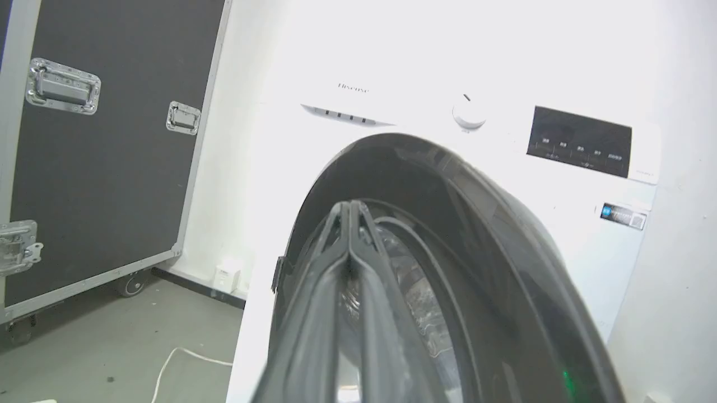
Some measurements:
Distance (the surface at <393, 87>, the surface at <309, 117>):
15.6 cm
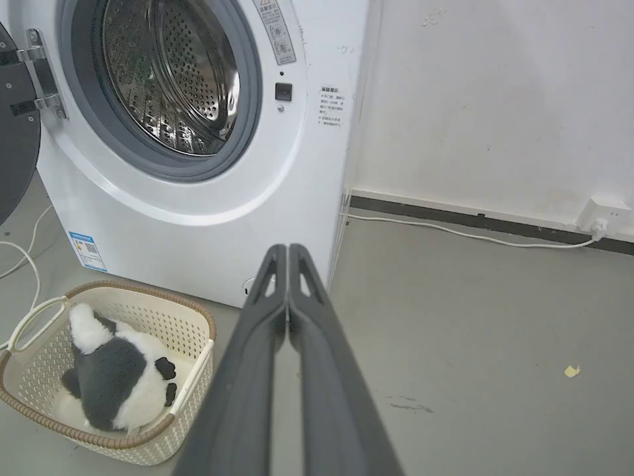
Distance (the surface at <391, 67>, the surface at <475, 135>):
29.2 cm
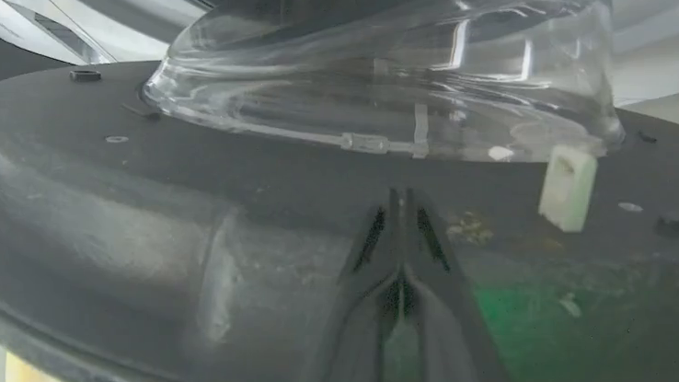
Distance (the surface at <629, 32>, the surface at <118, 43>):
46.9 cm
